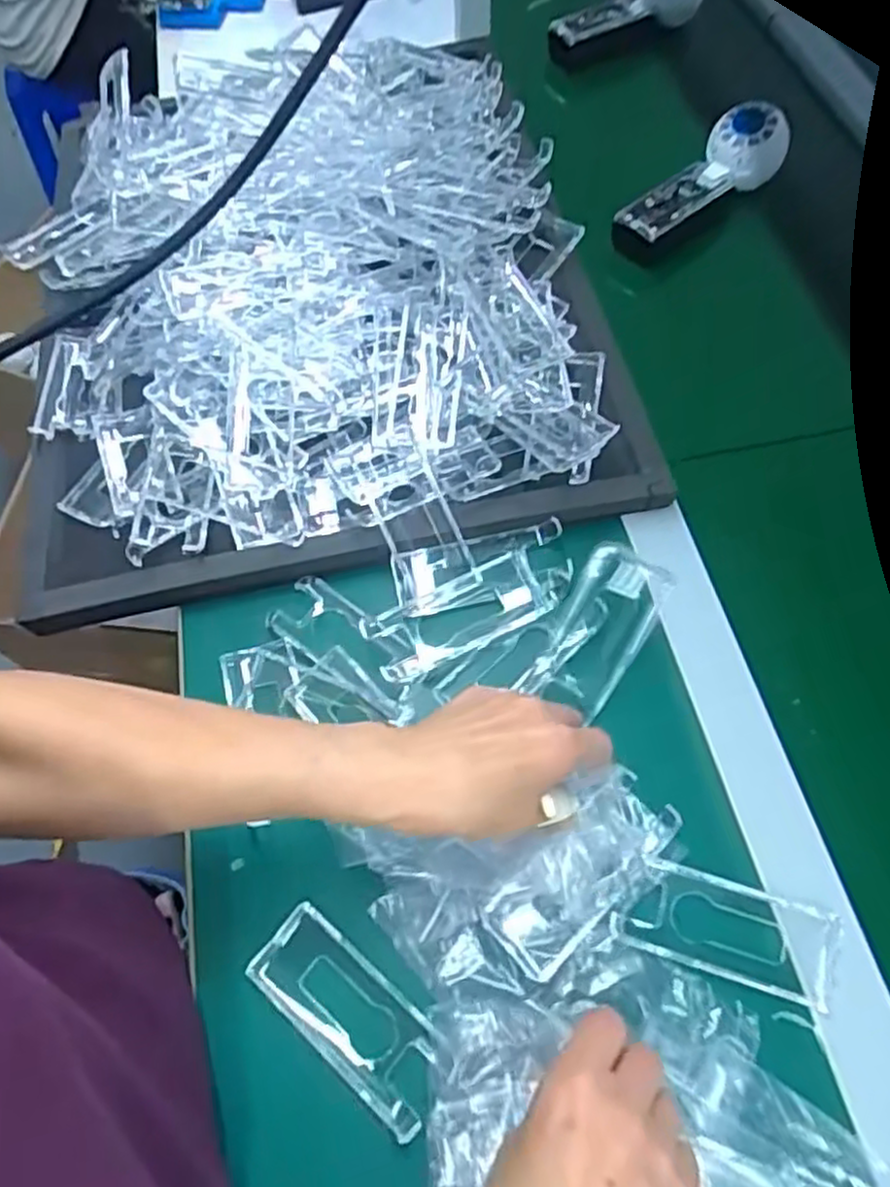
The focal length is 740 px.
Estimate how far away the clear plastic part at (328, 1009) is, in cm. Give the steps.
Opposite edges: (265, 944), (425, 1121)
Real size ~ 11.6 cm
Size in pixels = sqrt((425 - 265)**2 + (1121 - 944)**2) = 239 px
Depth = focal length * real size / size in pixels = 740 * 11.6 / 239 = 35.9 cm
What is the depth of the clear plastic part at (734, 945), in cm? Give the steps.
Opposite edges: (641, 901), (833, 968)
Real size ~ 10.1 cm
Size in pixels = sqrt((833 - 641)**2 + (968 - 901)**2) = 203 px
Depth = focal length * real size / size in pixels = 740 * 10.1 / 203 = 36.8 cm
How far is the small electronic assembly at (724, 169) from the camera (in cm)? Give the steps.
Opposite edges: (641, 243), (783, 111)
Real size ~ 15.8 cm
Size in pixels = sqrt((783 - 641)**2 + (243 - 111)**2) = 194 px
Depth = focal length * real size / size in pixels = 740 * 15.8 / 194 = 60.3 cm
